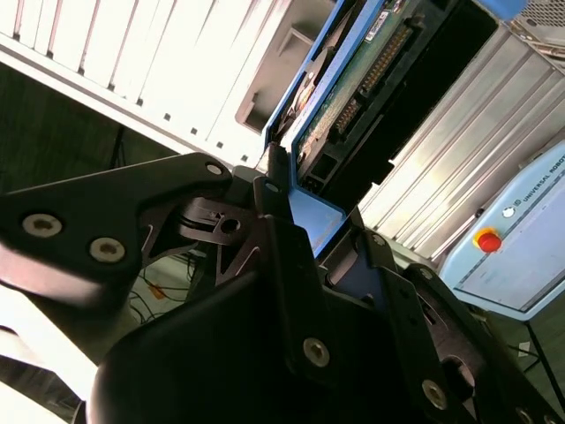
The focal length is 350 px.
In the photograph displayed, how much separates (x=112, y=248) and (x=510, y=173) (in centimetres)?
57.4

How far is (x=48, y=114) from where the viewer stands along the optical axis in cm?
131.4

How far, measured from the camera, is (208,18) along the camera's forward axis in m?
0.412

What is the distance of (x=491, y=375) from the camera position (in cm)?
9.4

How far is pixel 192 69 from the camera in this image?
444 mm

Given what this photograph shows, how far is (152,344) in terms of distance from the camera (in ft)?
0.199

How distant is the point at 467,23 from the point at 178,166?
0.322ft

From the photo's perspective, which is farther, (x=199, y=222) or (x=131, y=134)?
(x=131, y=134)

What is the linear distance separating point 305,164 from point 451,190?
0.456 m

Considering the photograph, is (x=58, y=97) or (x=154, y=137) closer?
(x=154, y=137)

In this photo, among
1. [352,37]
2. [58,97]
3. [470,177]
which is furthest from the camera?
[58,97]

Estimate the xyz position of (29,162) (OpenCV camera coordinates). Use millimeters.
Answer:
(-1040, -194, 1428)

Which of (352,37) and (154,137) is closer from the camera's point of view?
(352,37)

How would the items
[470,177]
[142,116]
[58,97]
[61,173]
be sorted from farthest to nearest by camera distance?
[61,173] → [58,97] → [470,177] → [142,116]

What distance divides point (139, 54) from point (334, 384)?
475 mm

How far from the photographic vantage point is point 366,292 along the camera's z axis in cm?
10.7

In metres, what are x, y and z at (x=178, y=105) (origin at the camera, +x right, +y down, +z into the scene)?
(-0.138, -0.139, 0.470)

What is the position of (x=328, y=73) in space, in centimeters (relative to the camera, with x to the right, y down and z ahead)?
(2.1, -6.0, 15.5)

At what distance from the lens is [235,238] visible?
115mm

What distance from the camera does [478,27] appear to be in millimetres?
106

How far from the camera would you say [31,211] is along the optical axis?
70 millimetres

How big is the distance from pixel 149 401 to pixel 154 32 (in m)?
0.463

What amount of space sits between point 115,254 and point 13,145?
1.705 m
